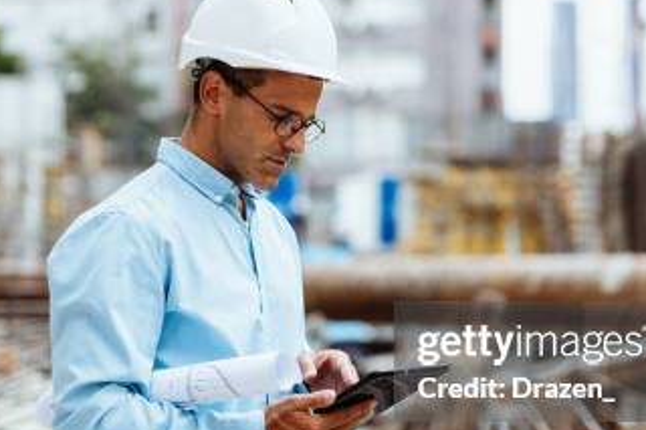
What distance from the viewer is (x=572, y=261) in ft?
25.0

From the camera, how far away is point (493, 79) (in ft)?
130

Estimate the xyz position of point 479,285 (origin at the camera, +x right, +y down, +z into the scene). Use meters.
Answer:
(0.87, 0.39, 7.32)

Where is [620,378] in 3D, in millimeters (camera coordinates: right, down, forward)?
(1545, 850, 6846)

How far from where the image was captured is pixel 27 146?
79.0 feet

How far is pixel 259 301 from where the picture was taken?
1.76 m

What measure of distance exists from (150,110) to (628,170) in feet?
77.9

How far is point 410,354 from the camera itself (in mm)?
2215

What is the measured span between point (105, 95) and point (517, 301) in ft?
93.9

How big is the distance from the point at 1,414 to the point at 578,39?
20768 millimetres

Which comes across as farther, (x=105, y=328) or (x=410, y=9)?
(x=410, y=9)

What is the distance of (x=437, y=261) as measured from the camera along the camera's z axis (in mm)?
7585

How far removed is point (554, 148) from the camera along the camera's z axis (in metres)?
27.4

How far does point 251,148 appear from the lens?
1732 millimetres

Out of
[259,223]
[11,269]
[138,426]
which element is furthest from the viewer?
[11,269]

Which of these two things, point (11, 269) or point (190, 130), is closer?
point (190, 130)

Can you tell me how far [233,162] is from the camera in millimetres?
1756

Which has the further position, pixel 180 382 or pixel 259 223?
pixel 259 223

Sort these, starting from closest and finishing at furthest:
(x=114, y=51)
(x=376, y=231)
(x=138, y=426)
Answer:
(x=138, y=426), (x=376, y=231), (x=114, y=51)

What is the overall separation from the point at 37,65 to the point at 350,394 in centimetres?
3635

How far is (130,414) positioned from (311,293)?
6.06 meters

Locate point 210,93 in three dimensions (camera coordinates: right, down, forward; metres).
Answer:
(-0.15, -0.16, 1.73)

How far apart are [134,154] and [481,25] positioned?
13.7 m
